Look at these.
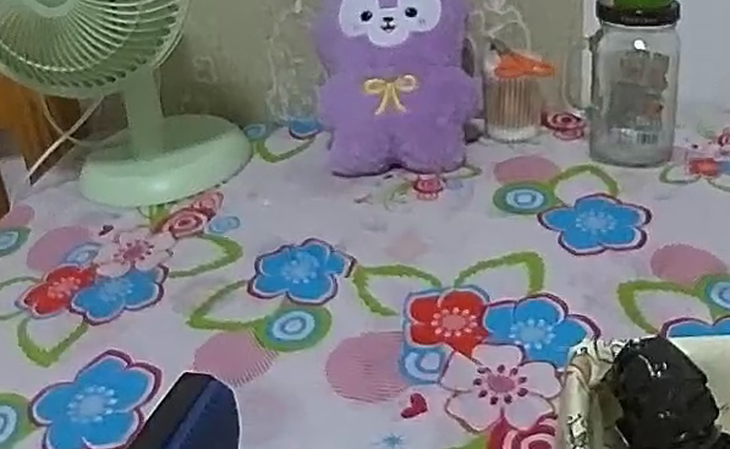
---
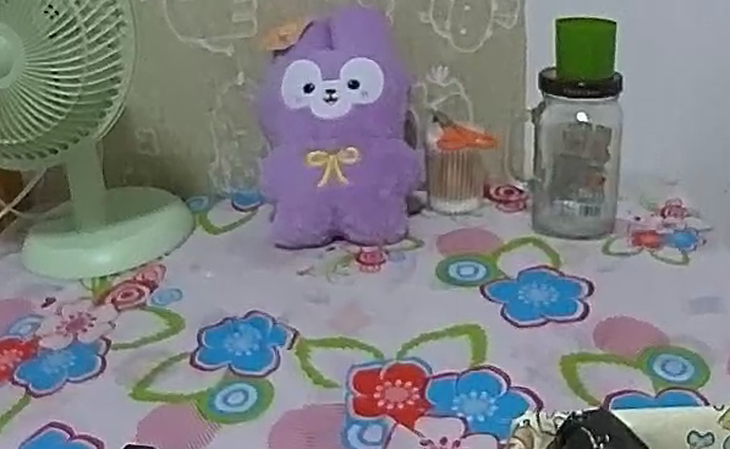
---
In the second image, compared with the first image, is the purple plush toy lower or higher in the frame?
Lower

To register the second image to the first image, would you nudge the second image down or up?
Up

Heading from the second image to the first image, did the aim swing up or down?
Down

